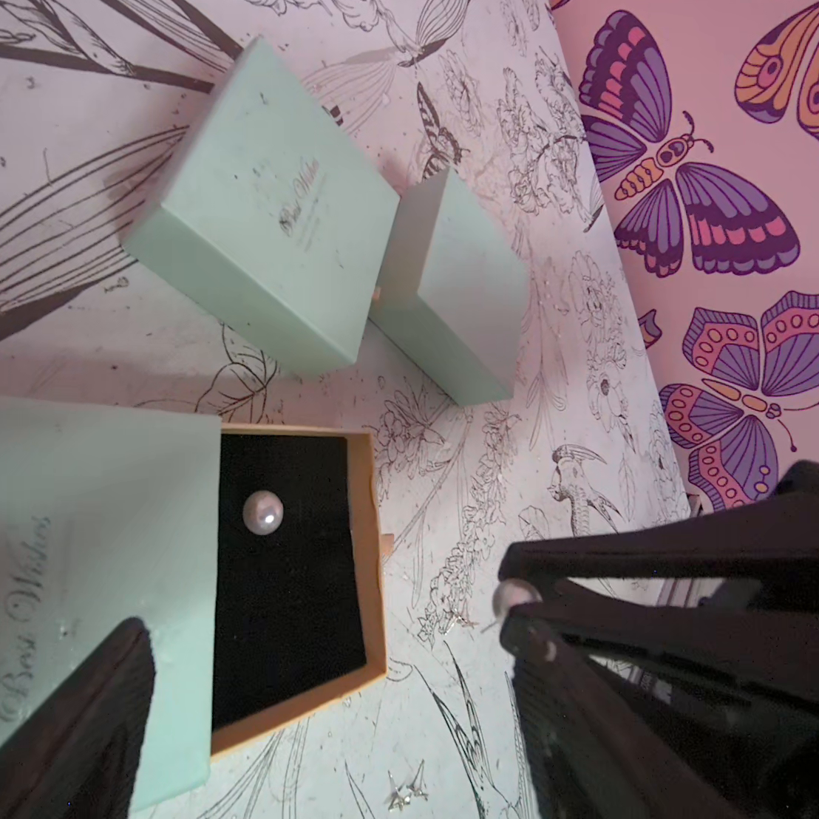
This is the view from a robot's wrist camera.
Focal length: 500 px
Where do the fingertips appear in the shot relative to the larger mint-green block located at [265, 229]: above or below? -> Below
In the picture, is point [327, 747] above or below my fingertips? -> Below
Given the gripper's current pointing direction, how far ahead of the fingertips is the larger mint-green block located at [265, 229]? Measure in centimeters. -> 11.9 centimeters
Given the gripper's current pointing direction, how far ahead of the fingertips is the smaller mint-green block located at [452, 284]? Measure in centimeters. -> 18.5 centimeters
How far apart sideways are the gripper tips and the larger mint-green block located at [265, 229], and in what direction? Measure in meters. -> Left by 0.026 meters
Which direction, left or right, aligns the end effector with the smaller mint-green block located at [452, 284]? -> Right
